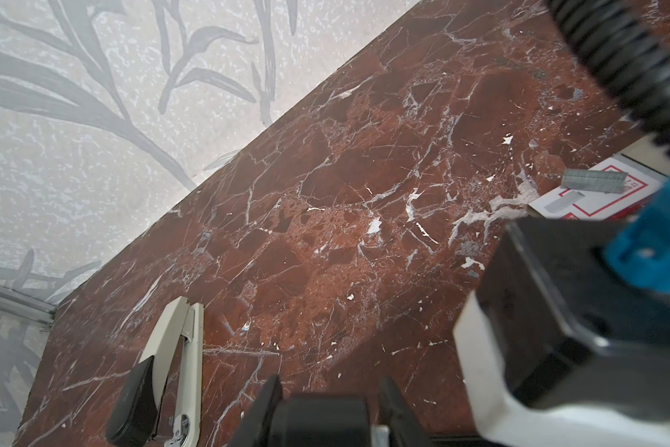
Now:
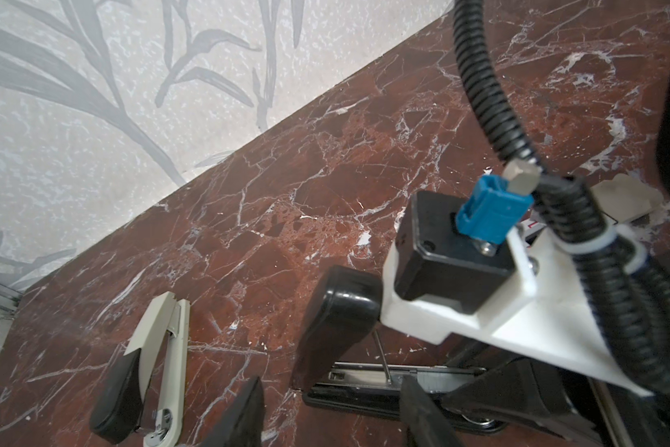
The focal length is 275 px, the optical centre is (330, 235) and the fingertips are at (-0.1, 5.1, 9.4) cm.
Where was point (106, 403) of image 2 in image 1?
[121, 413]
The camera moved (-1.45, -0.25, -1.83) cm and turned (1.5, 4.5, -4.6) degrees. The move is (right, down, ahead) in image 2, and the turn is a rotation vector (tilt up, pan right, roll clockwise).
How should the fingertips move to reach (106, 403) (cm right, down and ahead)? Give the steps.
Match in image 1: (121, 413)
Lens distortion: small
With the camera's turn undone = (121, 413) rotated by (-1.5, -4.5, 4.6) degrees = (65, 416)
Disparity in x = 65 - 106 = -41 px
Pixels from centre = 65 - 330 = -265 px
Depth = (focal length × move right - pixels from centre × move ahead) / disparity = (275 × (-1.45) - (-265) × (-1.83)) / (-41) = (-398.75 - 484.95) / (-41) = -883.7 / (-41) = 21.6 cm
Right of the camera ≈ -17.7 cm
Down from the camera ≈ 12.4 cm
Offset = (right, down, depth) - fingertips = (-17.7, 12.4, 21.6) - (-0.1, 5.1, 9.4) = (-17.6, 7.3, 12.2) cm
Between the fingers? no
